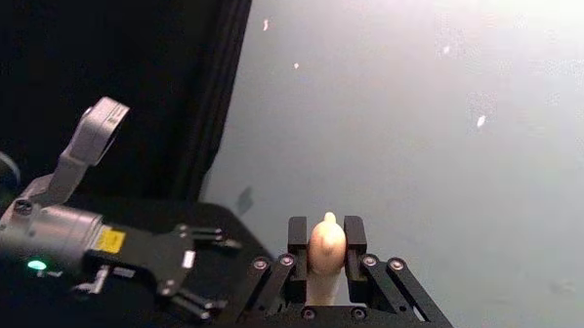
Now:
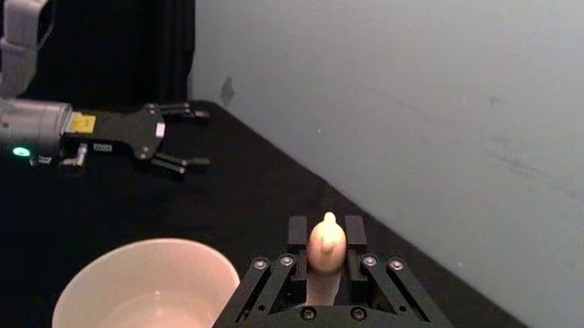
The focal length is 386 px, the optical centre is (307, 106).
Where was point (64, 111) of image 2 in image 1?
[95, 224]
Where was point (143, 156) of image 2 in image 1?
[165, 292]
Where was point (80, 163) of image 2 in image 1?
[97, 290]
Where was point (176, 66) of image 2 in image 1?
[196, 163]
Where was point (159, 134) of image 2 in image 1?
[187, 264]
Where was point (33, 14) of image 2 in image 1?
[105, 134]
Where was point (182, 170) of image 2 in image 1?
[204, 315]
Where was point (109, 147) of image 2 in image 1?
[131, 273]
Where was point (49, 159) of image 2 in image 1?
[59, 273]
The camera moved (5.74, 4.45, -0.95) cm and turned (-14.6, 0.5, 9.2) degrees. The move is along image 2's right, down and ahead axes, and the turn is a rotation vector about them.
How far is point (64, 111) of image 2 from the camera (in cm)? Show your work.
In image 1: (95, 224)
Lens distortion: small
Corrected for the turn = (95, 224) rotated by (14.6, -0.5, -9.2) degrees = (115, 153)
Parallax in x = 115 - 64 = 51 px
Pixels from centre = 115 - 307 = -192 px
Depth = (focal length * move right - pixels from centre * move ahead) / parallax = (386 * 5.74 - (-192) * (-0.95)) / 51 = (2215.64 - 182.4) / 51 = 2033.24 / 51 = 39.9 cm
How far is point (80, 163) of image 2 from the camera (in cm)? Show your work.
In image 1: (97, 290)
Lens distortion: small
Corrected for the turn = (97, 290) rotated by (14.6, -0.5, -9.2) degrees = (134, 209)
Parallax in x = 134 - 80 = 54 px
Pixels from centre = 134 - 307 = -173 px
Depth = (focal length * move right - pixels from centre * move ahead) / parallax = (386 * 5.74 - (-173) * (-0.95)) / 54 = (2215.64 - 164.35) / 54 = 2051.29 / 54 = 38.0 cm
